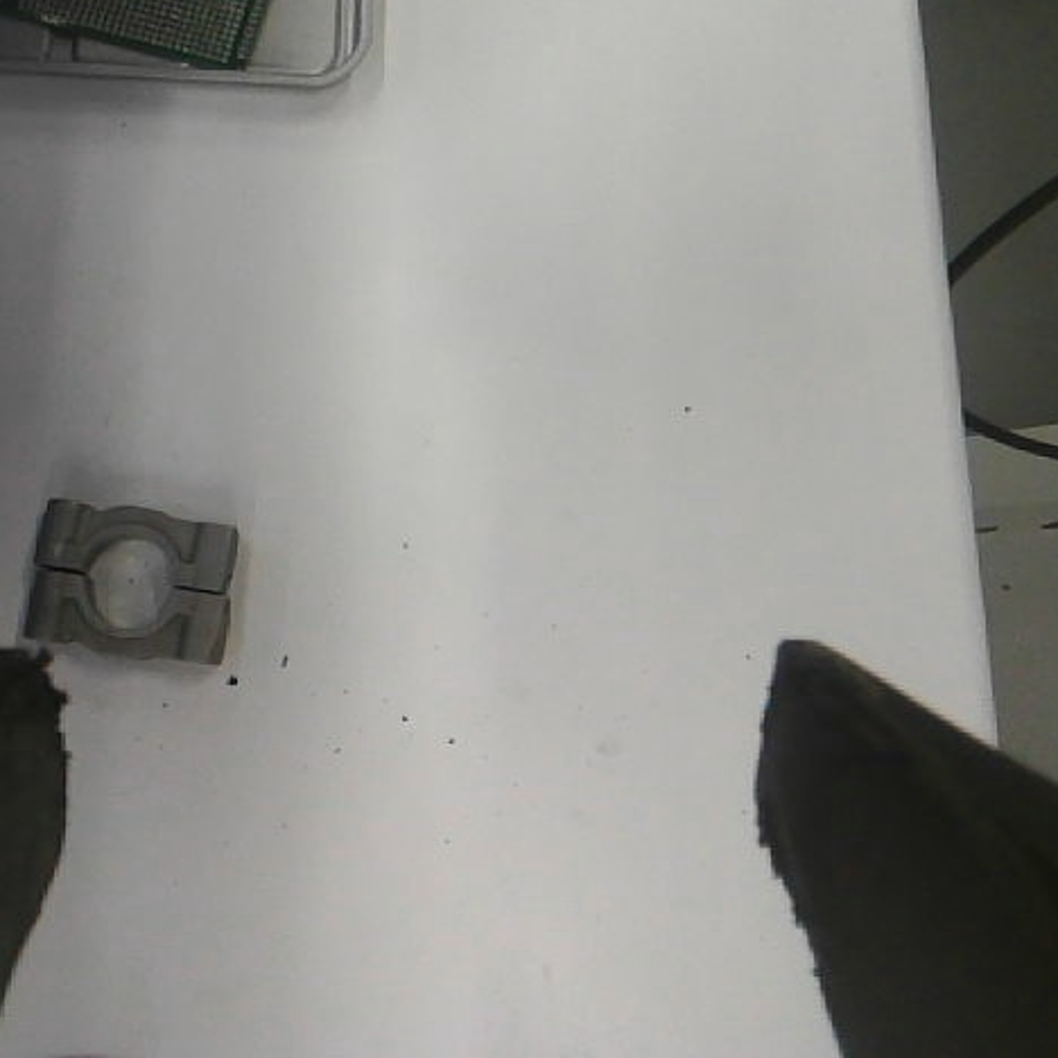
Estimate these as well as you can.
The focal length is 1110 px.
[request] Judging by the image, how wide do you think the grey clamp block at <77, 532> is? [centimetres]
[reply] approx. 5.1 cm
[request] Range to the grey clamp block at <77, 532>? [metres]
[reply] approx. 0.300 m
